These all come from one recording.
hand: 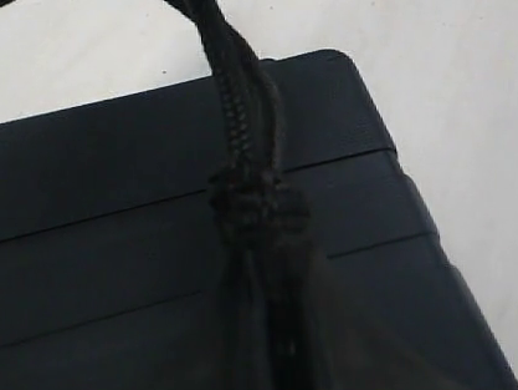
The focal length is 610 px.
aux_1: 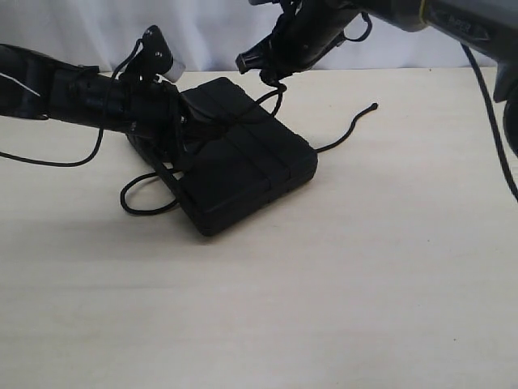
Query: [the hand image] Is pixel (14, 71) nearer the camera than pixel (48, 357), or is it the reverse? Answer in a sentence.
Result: The closer one is pixel (48, 357).
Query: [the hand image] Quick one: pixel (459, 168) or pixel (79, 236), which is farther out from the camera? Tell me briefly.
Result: pixel (459, 168)
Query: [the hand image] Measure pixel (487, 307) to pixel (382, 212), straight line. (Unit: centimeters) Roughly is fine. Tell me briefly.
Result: Estimated: 10 centimetres.
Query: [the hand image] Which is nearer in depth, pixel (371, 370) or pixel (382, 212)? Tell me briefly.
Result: Should be pixel (371, 370).
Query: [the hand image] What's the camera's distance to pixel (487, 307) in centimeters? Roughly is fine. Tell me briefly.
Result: Around 26 centimetres.
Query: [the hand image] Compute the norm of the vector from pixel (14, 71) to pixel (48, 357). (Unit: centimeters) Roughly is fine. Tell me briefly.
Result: About 23 centimetres.
